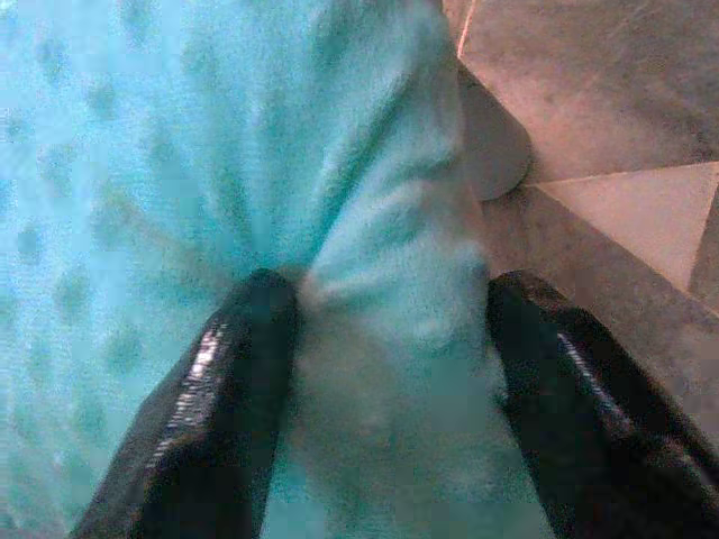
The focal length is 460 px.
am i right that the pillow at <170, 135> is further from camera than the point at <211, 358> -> yes
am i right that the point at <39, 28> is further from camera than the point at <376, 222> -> yes
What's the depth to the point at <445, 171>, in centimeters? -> Approximately 9.4 centimeters.
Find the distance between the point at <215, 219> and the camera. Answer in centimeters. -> Close to 9.9 centimeters.
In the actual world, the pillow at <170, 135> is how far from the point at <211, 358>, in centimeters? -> I get 5.5 centimeters.
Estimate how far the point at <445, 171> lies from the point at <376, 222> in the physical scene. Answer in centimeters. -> My estimate is 1.8 centimeters.
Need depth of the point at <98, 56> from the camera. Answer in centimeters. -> Roughly 11.0 centimeters from the viewpoint.
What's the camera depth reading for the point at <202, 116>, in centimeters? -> Looks like 9.5 centimeters.
